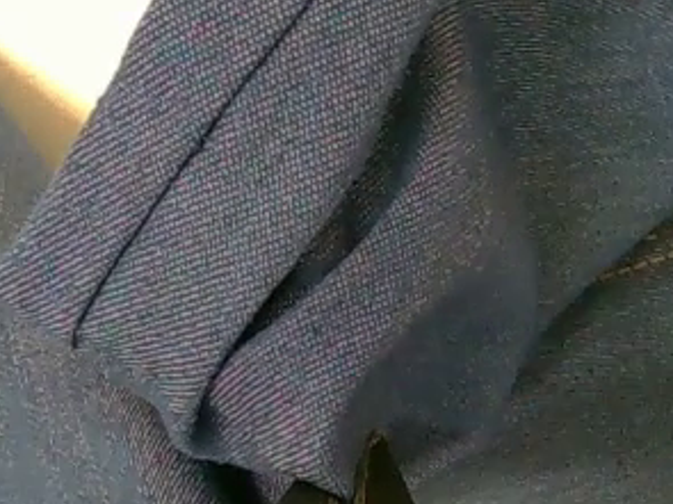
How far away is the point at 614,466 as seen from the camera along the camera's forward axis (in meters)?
0.24

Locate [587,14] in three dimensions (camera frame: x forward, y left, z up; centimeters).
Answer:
(16.8, -4.7, 4.3)

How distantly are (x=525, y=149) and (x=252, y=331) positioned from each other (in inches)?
3.06

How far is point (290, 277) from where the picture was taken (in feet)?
0.43

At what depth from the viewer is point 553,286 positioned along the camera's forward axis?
0.651 feet

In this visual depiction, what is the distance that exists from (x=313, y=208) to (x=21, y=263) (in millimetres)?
44

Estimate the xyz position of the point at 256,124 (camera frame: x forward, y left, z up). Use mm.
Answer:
(127, 11, 17)

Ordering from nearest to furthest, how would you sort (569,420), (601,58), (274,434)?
(274,434)
(601,58)
(569,420)

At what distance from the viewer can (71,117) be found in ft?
0.89

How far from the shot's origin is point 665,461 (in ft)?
0.78

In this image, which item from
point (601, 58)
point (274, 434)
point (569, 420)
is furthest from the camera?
point (569, 420)

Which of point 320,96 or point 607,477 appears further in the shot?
point 607,477

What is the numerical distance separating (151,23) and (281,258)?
0.120ft

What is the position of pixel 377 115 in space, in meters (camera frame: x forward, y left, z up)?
(0.127, -0.006, 0.019)

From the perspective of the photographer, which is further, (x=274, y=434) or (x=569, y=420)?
(x=569, y=420)

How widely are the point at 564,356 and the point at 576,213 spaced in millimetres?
63

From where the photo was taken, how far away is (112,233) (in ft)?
0.43

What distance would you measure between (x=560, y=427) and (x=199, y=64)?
0.16 m

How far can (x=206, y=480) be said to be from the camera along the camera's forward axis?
0.499 ft

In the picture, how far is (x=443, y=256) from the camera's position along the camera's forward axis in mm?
132

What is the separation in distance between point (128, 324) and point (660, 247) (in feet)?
0.48

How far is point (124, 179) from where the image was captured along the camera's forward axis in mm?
130
